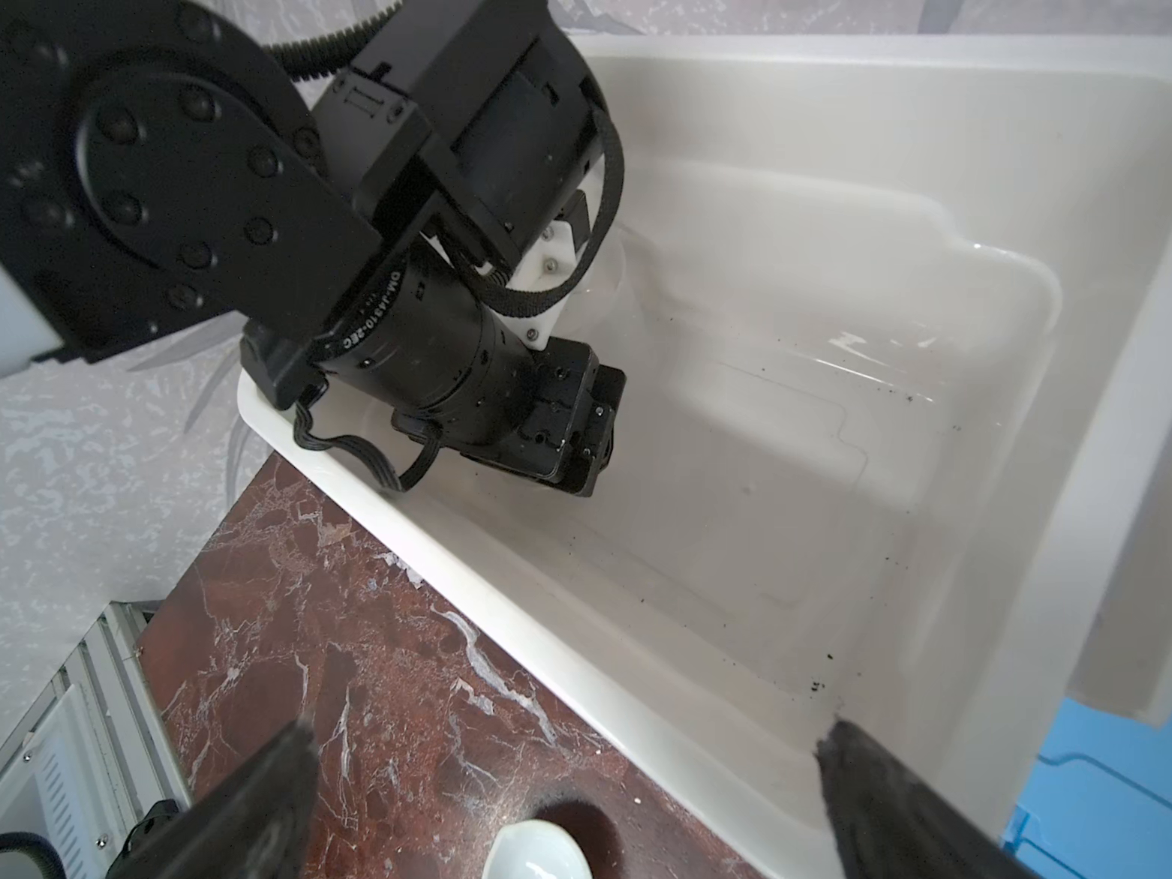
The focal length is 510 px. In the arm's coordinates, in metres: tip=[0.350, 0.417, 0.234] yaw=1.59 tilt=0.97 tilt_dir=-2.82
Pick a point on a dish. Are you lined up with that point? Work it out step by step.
Dish: pixel (539, 861)
Spot straight below the gripper: (631, 732)
Offset right in the image ~ -0.101 m
Offset up in the image ~ -0.063 m
Image right, in the arm's axes = (cos(yaw), sin(yaw)) = (cos(1.59), sin(1.59)) = (-0.019, 1.000)
Image up, in the arm's axes = (-sin(yaw), cos(yaw)) = (-1.000, -0.019)
Move = offset right * image right + offset up * image up = -0.101 * (-0.019, 1.000) + (-0.063) * (-1.000, -0.019) = (0.065, -0.100) m
New position = tip + move = (0.350, 0.417) + (0.065, -0.100) = (0.415, 0.317) m
Distance to move = sqrt(0.065**2 + (-0.100)**2) = 0.119 m
Lined up (within 0.02 m)? 0.119 >= 0.02, so no
